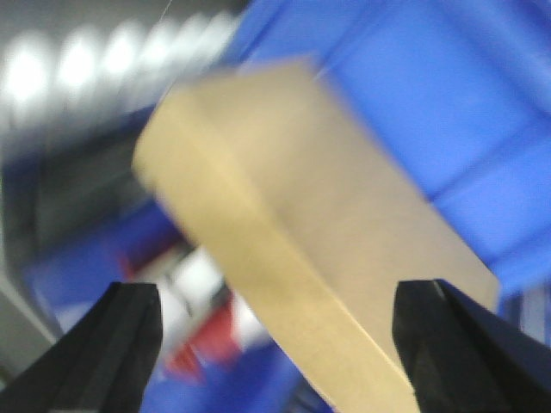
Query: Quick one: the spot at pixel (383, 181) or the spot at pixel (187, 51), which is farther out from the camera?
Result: The spot at pixel (187, 51)
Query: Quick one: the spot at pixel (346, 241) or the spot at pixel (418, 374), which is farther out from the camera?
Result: The spot at pixel (346, 241)
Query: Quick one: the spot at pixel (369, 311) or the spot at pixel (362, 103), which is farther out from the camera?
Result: The spot at pixel (362, 103)
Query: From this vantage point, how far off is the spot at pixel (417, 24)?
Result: 10.9 inches
